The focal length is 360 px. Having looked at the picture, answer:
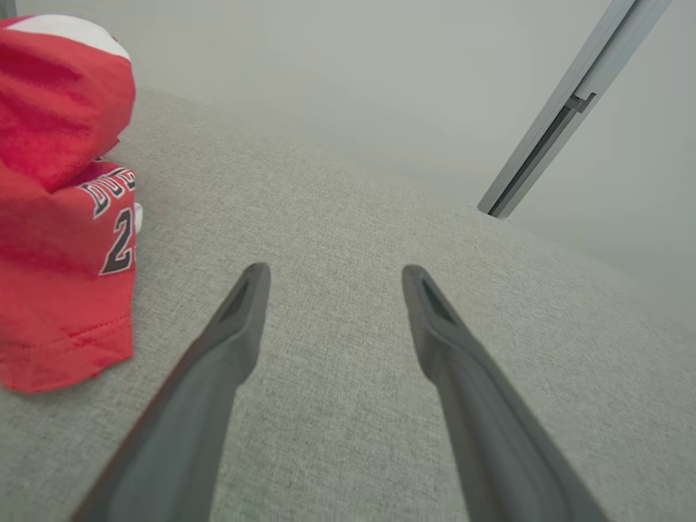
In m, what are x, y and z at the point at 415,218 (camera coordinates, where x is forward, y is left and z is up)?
(0.333, -0.063, 0.040)

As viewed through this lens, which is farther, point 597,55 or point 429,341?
point 597,55

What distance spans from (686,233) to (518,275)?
24.60 inches

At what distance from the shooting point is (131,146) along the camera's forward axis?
28.6 cm

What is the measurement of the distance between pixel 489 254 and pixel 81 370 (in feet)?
0.99

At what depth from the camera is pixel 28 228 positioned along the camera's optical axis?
0.390 feet

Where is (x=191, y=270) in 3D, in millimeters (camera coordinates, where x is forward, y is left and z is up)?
(209, 92, -5)

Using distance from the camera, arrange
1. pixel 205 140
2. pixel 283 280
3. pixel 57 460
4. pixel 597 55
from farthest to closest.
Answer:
pixel 597 55 → pixel 205 140 → pixel 283 280 → pixel 57 460

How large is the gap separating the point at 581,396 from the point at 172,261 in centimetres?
26.9

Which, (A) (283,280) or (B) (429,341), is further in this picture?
(A) (283,280)

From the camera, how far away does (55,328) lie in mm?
135

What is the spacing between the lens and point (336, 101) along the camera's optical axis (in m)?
0.64

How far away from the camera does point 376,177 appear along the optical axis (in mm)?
378

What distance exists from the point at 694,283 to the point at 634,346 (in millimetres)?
656

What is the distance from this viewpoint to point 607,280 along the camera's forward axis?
0.36 metres

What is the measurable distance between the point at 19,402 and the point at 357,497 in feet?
0.47

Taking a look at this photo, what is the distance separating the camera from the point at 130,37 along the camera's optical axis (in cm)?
63.0

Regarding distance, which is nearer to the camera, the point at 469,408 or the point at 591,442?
the point at 469,408

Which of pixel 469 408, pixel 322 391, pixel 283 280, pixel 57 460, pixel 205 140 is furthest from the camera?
pixel 205 140

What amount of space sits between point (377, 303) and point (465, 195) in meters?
0.54

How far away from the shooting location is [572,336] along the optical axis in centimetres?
27.0

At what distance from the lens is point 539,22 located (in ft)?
1.68

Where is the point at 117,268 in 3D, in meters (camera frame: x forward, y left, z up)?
(0.167, 0.110, -0.004)
